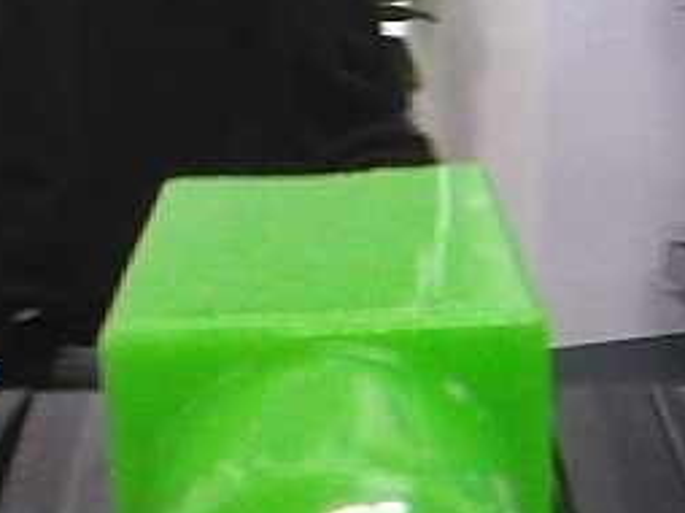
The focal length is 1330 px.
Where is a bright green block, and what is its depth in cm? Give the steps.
Pixel: (327, 365)
Edges: (116, 490), (550, 483)
Size in pixels = sqrt((550 - 116)^2 + (490 - 483)^2) = 434 px
Physical size: about 2.9 cm
Distance from the camera = focal length * physical size / size in pixels = 1330 * 2.9 / 434 = 8.9 cm
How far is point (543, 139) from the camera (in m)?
2.415
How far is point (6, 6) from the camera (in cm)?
158.7
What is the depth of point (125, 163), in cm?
160.5
